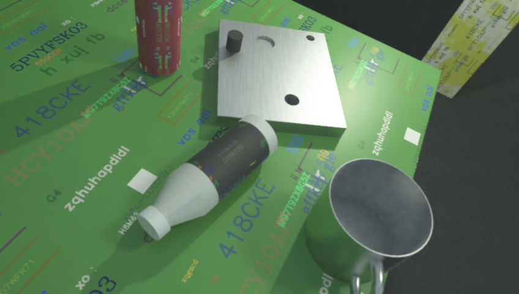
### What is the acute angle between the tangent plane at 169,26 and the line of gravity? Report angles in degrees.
0

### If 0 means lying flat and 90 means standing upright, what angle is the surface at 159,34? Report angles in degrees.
90

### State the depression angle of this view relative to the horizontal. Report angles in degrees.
52

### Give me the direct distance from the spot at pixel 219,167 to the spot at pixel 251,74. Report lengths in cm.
18

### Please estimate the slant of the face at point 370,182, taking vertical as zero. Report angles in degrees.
1

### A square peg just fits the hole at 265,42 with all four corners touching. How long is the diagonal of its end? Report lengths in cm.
3

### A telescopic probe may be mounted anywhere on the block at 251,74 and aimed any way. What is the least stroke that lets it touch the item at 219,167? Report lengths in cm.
1

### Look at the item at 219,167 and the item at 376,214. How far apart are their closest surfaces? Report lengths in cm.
7

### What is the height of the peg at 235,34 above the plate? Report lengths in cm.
2

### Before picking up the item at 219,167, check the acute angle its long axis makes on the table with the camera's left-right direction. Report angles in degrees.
50

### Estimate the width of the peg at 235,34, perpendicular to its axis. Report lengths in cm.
2

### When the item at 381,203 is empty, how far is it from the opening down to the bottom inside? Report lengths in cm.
8

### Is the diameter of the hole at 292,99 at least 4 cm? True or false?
False

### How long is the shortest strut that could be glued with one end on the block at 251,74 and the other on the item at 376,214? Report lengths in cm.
9

